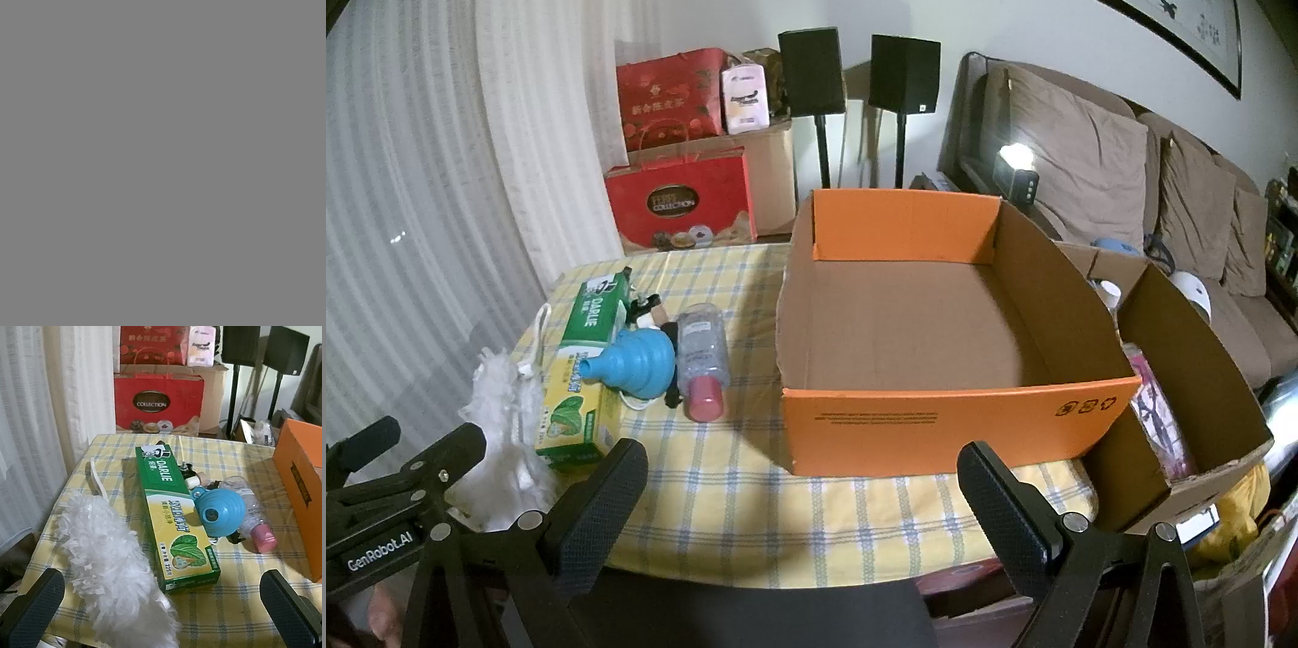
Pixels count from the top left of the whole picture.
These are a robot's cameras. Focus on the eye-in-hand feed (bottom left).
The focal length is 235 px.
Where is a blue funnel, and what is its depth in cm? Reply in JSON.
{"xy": [218, 509], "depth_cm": 24.1}
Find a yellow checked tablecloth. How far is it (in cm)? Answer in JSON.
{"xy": [223, 608], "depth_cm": 22.1}
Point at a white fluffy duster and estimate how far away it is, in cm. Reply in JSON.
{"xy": [118, 563], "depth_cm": 18.4}
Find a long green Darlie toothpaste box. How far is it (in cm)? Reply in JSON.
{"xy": [174, 518], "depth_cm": 25.6}
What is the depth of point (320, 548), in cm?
24.0
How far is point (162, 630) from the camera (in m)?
0.156
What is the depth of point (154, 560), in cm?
25.4
